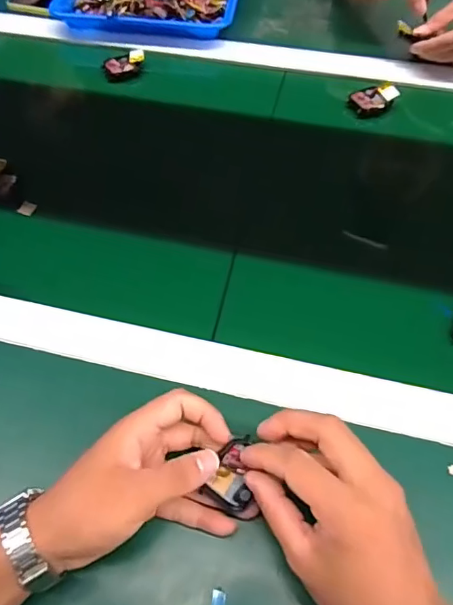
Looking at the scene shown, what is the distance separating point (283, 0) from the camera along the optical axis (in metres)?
0.704

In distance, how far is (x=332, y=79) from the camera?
60.3 cm

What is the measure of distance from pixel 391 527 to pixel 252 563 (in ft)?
0.401

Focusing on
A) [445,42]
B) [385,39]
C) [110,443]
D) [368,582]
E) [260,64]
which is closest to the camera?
[368,582]

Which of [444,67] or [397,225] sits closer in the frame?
[444,67]

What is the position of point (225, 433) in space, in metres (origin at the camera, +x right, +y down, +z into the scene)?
(-0.001, 0.086, 0.327)

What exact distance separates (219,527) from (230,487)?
0.026m

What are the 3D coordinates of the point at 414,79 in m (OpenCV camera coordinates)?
(0.224, -0.267, 0.601)

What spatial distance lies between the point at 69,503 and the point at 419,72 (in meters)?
0.597

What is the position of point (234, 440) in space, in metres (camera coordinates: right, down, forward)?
(0.005, 0.090, 0.327)

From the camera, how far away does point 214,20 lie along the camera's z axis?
2.096ft

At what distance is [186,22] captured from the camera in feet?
2.066

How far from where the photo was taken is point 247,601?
339 mm

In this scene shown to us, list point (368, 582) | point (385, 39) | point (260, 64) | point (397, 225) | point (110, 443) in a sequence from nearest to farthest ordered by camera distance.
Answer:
1. point (368, 582)
2. point (110, 443)
3. point (260, 64)
4. point (385, 39)
5. point (397, 225)

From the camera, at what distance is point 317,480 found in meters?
0.277

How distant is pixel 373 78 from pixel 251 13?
207 mm

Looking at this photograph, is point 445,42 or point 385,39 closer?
point 445,42

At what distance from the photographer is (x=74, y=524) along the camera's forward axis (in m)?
0.273

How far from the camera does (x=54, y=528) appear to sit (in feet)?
0.896

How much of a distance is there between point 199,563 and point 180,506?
4.8 centimetres

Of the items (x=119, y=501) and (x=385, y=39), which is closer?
(x=119, y=501)

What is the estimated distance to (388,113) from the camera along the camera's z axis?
585 mm

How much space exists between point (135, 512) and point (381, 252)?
0.821m
